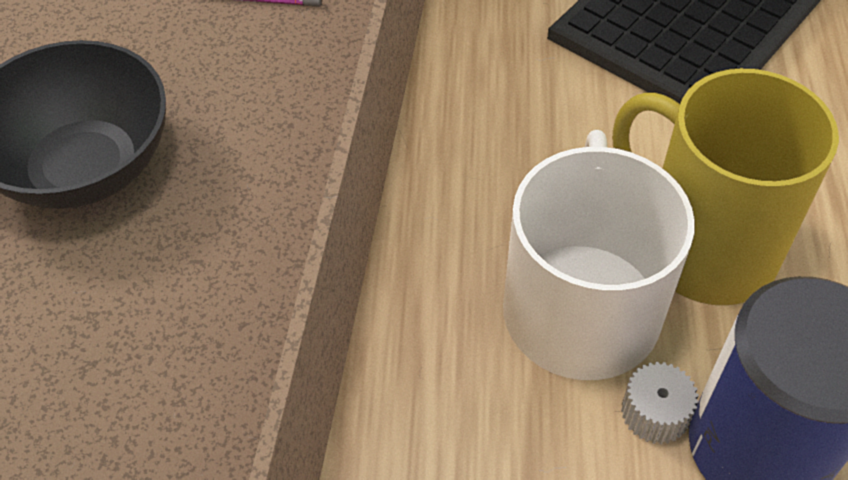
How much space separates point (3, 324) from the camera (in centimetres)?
58.5

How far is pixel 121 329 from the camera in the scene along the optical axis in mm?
583

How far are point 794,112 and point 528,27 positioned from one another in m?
0.229

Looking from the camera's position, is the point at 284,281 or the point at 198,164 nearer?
the point at 284,281

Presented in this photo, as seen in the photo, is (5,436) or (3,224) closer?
(5,436)

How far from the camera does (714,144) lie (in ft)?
1.959

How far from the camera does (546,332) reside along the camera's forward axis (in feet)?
1.774

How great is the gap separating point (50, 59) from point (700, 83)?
397mm

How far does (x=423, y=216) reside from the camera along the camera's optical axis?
2.074ft

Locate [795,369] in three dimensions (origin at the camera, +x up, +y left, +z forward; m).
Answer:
(-0.056, -0.159, 0.444)

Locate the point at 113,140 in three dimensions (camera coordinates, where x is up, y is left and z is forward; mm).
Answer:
(63, 198, 660)

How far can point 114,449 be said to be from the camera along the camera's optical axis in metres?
0.540

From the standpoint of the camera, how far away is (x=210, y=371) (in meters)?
0.567

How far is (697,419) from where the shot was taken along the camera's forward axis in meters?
0.523

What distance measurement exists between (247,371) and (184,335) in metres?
0.044

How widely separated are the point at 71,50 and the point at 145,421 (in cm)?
25.0

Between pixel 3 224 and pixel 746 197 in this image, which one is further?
pixel 3 224

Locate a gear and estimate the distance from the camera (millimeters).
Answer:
(659, 403), 532 millimeters

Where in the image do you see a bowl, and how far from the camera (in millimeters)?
[76, 122], 668 millimeters
